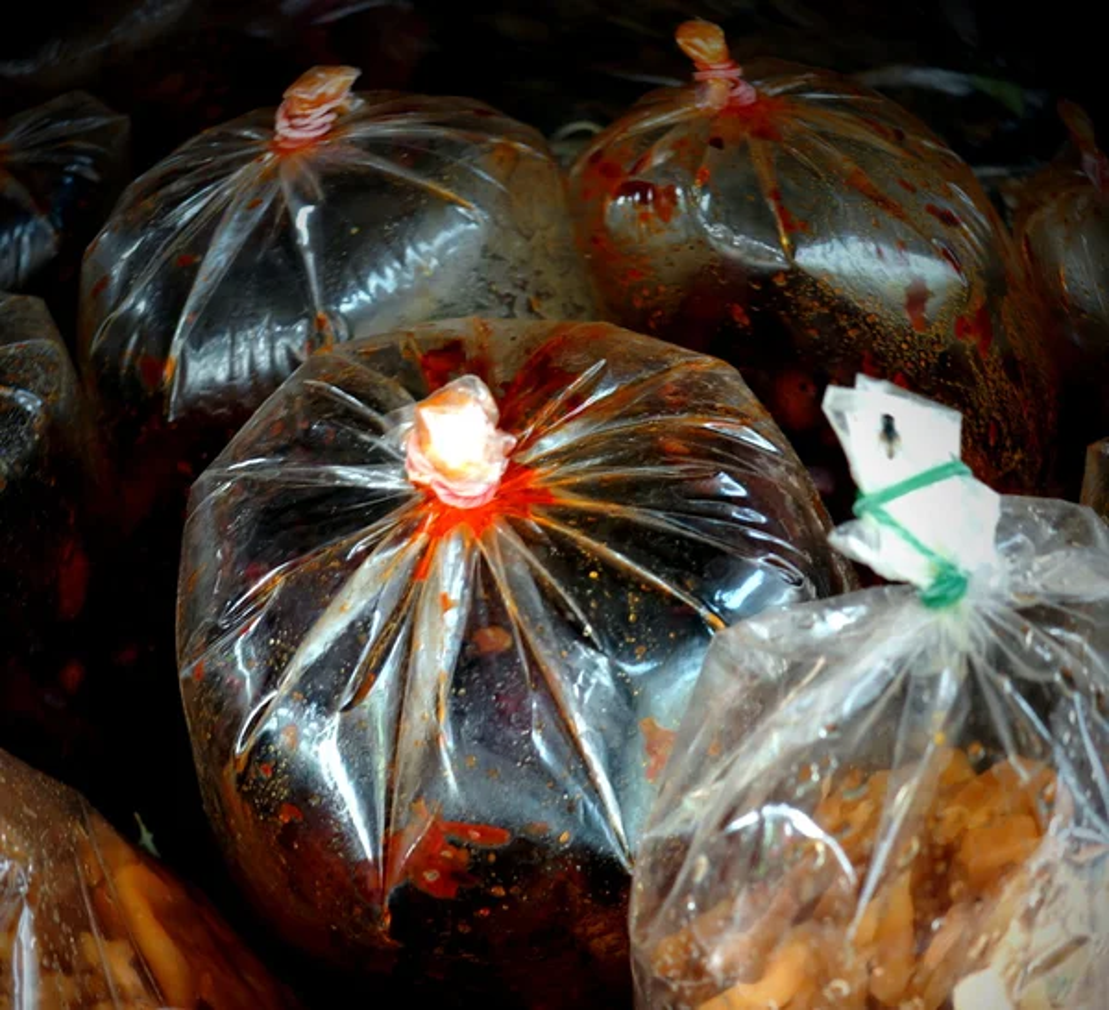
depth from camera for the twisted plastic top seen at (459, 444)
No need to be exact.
0.44 metres

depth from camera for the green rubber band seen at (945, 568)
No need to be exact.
0.39 metres

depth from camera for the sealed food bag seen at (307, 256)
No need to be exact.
0.54 metres

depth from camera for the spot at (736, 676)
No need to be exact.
0.41 metres

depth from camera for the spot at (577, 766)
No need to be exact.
0.43 metres

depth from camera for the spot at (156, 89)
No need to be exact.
0.67 metres

